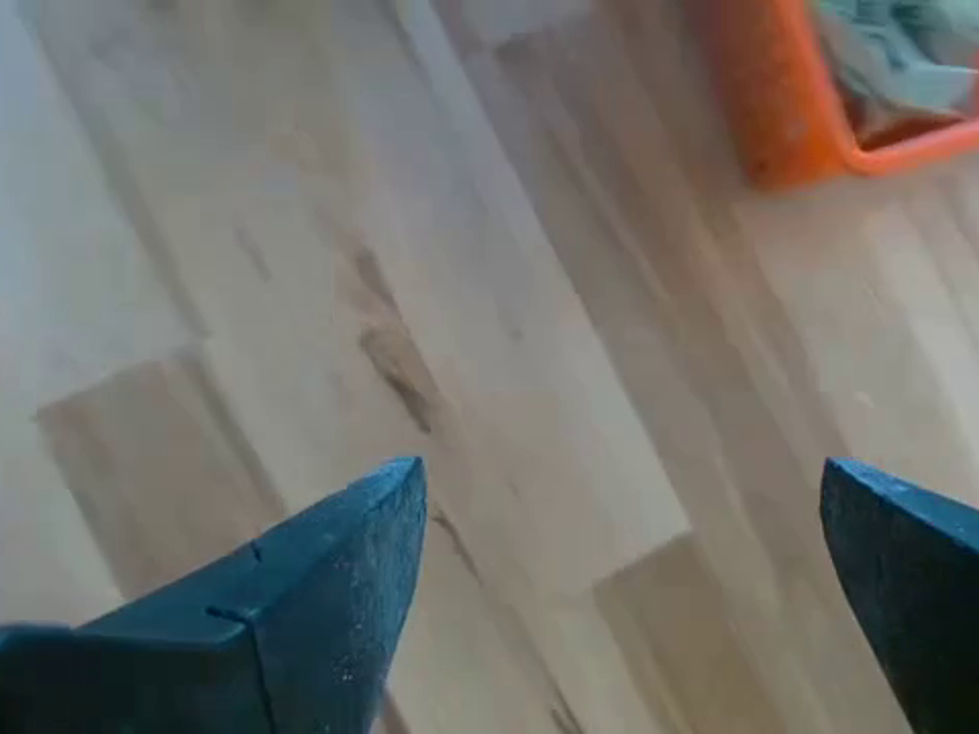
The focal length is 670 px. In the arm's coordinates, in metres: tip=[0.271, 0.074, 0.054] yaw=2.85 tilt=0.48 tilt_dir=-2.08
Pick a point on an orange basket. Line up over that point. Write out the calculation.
Orange basket: at (774, 82)
Where the gripper would land: (579, 468)
Error right in the image ≈ 0.042 m
Error up in the image ≈ 0.091 m
Image right, in the arm's axes = (cos(yaw), sin(yaw)) = (cos(2.85), sin(2.85)) = (-0.958, 0.287)
Image up, in the arm's axes = (-sin(yaw), cos(yaw)) = (-0.287, -0.958)
Move = error right * image right + error up * image up = 0.042 * (-0.958, 0.287) + 0.091 * (-0.287, -0.958) = (-0.066, -0.075) m
Goal = tip + move = (0.271, 0.074) + (-0.066, -0.075) = (0.205, -0.001) m
Length of the move = sqrt((-0.066)^2 + (-0.075)^2) = 0.100 m
Already lined up (within 0.02 m)? 0.100 >= 0.02, so no
